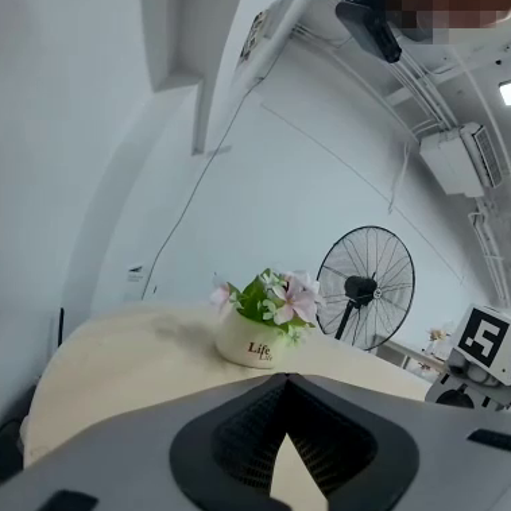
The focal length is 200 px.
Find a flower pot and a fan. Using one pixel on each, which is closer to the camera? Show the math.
Flower pot: at (244, 341), depth ≈ 31.2 cm
Fan: at (367, 277), depth ≈ 123.0 cm
Depths: 31.2 < 123.0
Closer to the camera: flower pot
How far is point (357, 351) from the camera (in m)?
0.803
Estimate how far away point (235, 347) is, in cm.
31.3
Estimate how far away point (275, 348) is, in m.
0.335
